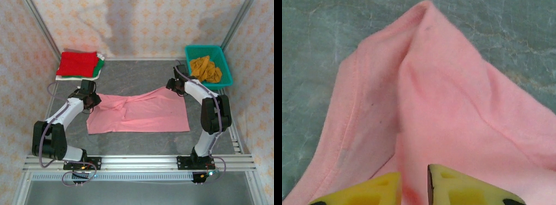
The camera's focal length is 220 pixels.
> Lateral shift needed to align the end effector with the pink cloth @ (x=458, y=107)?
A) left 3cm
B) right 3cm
B)
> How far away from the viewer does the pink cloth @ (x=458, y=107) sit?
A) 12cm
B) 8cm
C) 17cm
C)
